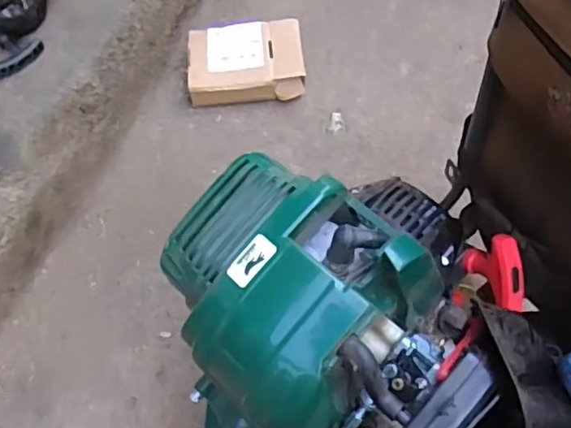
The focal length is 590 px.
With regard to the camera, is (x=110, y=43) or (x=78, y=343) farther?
(x=110, y=43)

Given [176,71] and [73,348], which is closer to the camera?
[73,348]

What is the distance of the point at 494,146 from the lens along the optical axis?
551 mm

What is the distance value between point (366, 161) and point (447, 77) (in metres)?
0.18

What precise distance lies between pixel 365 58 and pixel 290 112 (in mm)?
153

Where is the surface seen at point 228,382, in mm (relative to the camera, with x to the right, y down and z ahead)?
(-34, 101, 359)

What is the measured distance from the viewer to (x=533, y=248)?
542 millimetres

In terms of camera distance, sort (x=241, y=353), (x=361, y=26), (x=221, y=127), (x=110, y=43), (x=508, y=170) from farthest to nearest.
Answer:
1. (x=361, y=26)
2. (x=221, y=127)
3. (x=110, y=43)
4. (x=508, y=170)
5. (x=241, y=353)

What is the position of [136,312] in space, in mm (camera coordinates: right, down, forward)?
(-167, 110, 664)

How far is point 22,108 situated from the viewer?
26.05 inches

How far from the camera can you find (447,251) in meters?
0.45

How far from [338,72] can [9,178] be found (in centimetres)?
46.0

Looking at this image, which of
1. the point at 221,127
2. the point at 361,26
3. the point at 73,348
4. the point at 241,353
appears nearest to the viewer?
the point at 241,353

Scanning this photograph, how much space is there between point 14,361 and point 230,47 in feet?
1.58

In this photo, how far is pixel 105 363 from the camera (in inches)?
24.86

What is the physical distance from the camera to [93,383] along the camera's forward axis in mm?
623

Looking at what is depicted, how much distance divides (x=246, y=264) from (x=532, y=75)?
0.23 meters

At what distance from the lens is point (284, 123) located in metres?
0.80

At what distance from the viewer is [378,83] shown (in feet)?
2.75

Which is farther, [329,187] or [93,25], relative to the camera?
[93,25]

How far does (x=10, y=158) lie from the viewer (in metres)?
0.63

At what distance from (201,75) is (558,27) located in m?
0.53

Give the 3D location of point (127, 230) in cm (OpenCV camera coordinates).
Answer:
(-19.2, 2.0, 71.8)
